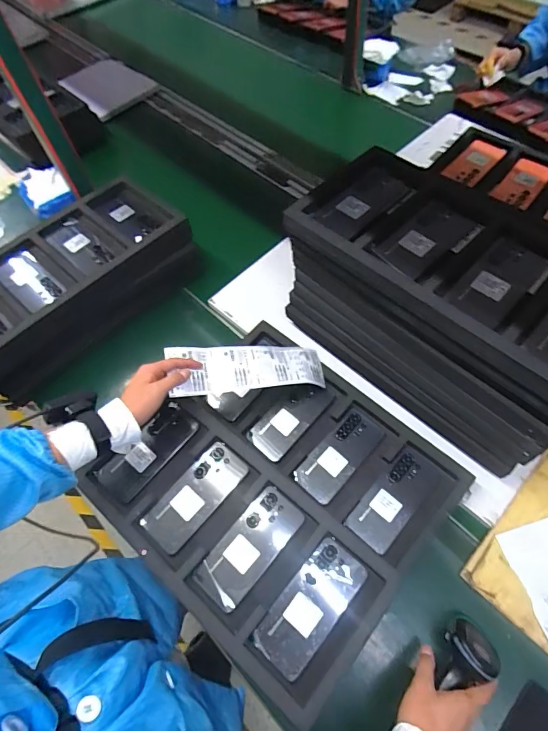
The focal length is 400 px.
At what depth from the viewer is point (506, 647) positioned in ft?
1.80

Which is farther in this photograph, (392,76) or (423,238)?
(392,76)

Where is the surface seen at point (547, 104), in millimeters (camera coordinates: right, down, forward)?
(760, -723, 1108)

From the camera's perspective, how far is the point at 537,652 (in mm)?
543

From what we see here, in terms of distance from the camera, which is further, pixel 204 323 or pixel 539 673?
pixel 204 323

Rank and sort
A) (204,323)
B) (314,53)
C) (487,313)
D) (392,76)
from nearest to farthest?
(487,313)
(204,323)
(392,76)
(314,53)

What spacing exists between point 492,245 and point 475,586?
50.6cm

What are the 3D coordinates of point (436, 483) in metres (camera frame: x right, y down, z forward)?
(0.268, 0.195, 0.641)

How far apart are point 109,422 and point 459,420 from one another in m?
0.53

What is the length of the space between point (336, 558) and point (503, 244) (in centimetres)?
50.0

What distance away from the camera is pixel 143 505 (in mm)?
615

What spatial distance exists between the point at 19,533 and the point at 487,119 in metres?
1.93

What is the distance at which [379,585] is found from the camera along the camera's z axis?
528 mm

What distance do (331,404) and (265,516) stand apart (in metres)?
0.24

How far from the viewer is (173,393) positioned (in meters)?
0.64

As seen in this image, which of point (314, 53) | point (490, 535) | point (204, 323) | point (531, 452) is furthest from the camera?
point (314, 53)

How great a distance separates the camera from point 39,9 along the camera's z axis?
1.91 metres

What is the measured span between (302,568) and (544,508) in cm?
41.9

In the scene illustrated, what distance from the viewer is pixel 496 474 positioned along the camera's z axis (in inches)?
25.70

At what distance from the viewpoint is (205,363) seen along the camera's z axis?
0.67m

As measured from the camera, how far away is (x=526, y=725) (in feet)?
1.67

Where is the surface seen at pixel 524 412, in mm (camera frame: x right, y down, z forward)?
(330, 62, 511)

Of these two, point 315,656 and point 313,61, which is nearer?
point 315,656
